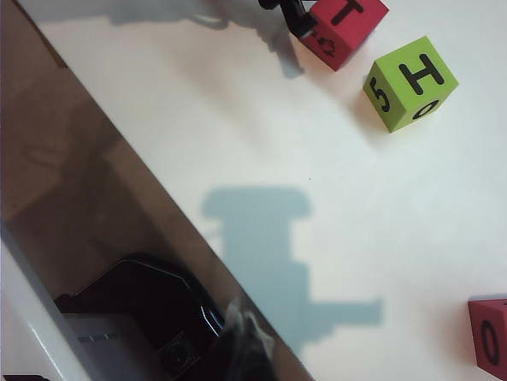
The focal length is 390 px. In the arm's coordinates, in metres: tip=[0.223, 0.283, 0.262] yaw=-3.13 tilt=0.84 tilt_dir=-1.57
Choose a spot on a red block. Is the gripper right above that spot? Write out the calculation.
Red block: pixel (348, 12)
Where the gripper would land: (266, 301)
Error right in the image ~ 0.064 m
Error up in the image ~ 0.237 m
Image right, in the arm's axes = (cos(yaw), sin(yaw)) = (cos(-3.13), sin(-3.13)) = (-1.000, -0.012)
Image up, in the arm's axes = (-sin(yaw), cos(yaw)) = (0.012, -1.000)
Move = error right * image right + error up * image up = 0.064 * (-1.000, -0.012) + 0.237 * (0.012, -1.000) = (-0.061, -0.238) m
Target = tip + move = (0.223, 0.283) + (-0.061, -0.238) = (0.162, 0.045) m
Distance to move = sqrt((-0.061)**2 + (-0.238)**2) = 0.246 m
Lined up (within 0.02 m)? 0.246 >= 0.02, so no
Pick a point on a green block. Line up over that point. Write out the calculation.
Green block: pixel (409, 81)
Where the gripper would land: (266, 301)
Error right in the image ~ 0.111 m
Error up in the image ~ 0.174 m
Image right, in the arm's axes = (cos(yaw), sin(yaw)) = (cos(-3.13), sin(-3.13)) = (-1.000, -0.012)
Image up, in the arm's axes = (-sin(yaw), cos(yaw)) = (0.012, -1.000)
Move = error right * image right + error up * image up = 0.111 * (-1.000, -0.012) + 0.174 * (0.012, -1.000) = (-0.109, -0.175) m
Target = tip + move = (0.223, 0.283) + (-0.109, -0.175) = (0.114, 0.108) m
Distance to move = sqrt((-0.109)**2 + (-0.175)**2) = 0.206 m
Lined up before moving (within 0.02 m)? 0.206 >= 0.02, so no
